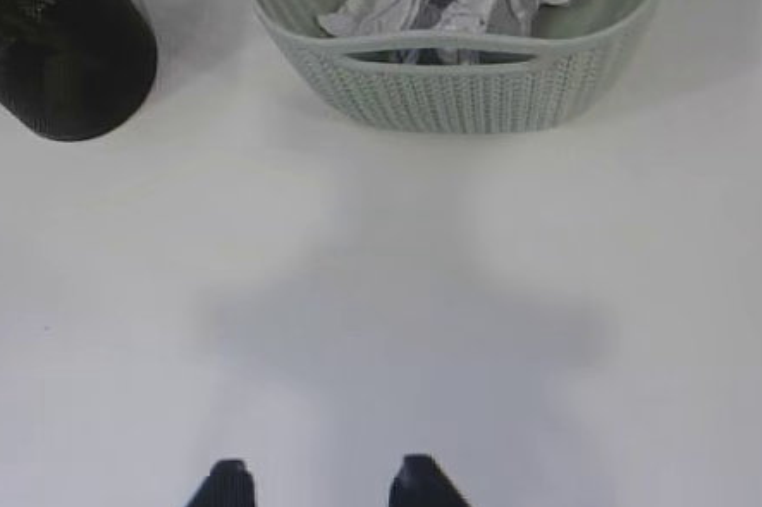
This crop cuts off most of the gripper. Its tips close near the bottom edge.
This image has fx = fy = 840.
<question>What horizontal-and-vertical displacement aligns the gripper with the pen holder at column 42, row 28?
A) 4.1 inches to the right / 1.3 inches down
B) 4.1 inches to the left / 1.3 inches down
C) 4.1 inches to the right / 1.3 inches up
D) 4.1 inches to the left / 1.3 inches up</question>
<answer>D)</answer>
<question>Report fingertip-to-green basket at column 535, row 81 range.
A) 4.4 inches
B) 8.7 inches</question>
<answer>B)</answer>
